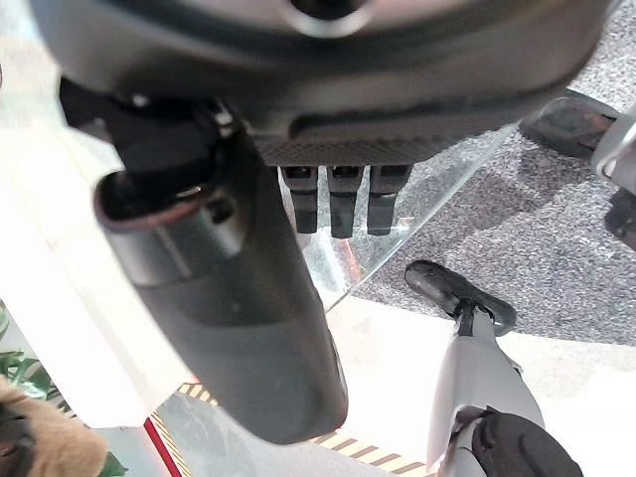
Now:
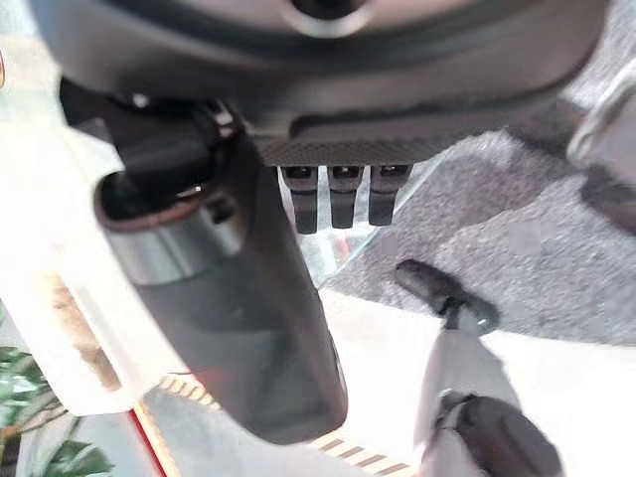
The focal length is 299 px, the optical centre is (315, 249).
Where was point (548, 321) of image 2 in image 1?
[564, 321]
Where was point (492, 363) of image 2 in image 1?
[510, 371]
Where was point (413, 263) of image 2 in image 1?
[424, 264]
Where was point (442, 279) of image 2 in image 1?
[455, 280]
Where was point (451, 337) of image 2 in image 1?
[466, 344]
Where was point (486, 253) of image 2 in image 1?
[499, 254]
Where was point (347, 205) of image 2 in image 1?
on the gripper
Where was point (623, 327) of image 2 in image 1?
out of view
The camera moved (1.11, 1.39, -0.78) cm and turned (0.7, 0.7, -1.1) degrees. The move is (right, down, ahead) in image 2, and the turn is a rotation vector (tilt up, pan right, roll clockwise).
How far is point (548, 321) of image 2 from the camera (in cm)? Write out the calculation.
Match in image 1: (564, 321)
Lens distortion: small
Corrected for the turn = (564, 321) rotated by (-0.7, -0.7, 1.1) degrees = (557, 329)
Disparity in x = 557 - 548 = 9 px, too small to triangulate
Depth ~ 56.0 cm
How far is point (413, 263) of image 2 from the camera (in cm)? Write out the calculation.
Match in image 1: (424, 264)
Lens distortion: small
Corrected for the turn = (424, 264) rotated by (-0.7, -0.7, 1.1) degrees = (420, 270)
Disparity in x = 420 - 413 = 7 px, too small to triangulate
Depth ~ 62.5 cm
